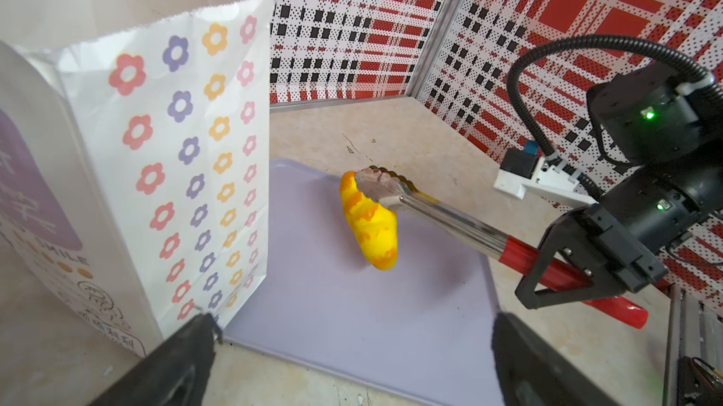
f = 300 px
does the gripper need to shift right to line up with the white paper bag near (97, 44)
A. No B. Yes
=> A.
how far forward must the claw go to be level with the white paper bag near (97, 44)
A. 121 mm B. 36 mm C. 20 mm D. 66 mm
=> B.
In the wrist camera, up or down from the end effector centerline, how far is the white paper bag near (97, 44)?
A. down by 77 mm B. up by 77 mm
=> B.
